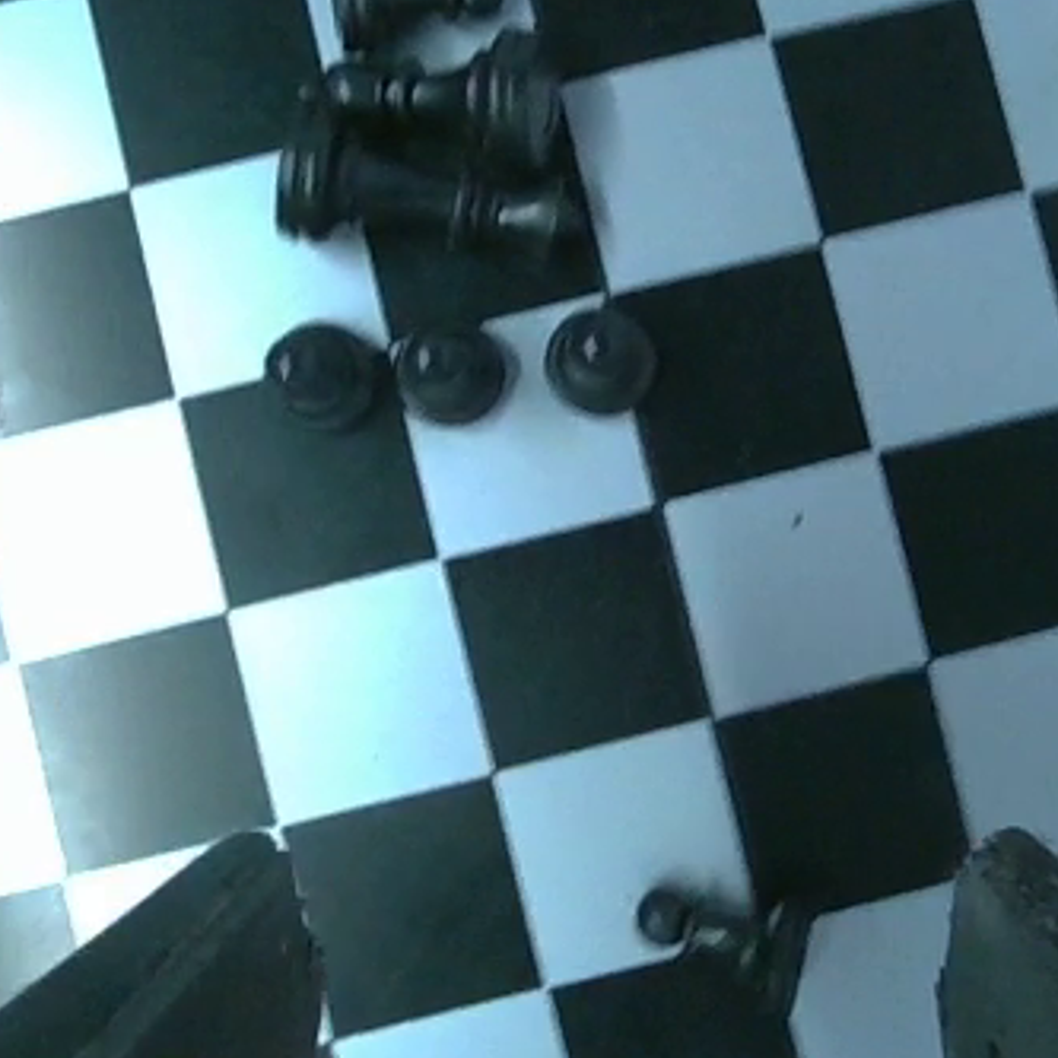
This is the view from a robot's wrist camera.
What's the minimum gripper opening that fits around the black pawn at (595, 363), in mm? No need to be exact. The black pawn at (595, 363): about 15 millimeters.
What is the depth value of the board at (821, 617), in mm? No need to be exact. The depth is 179 millimeters.
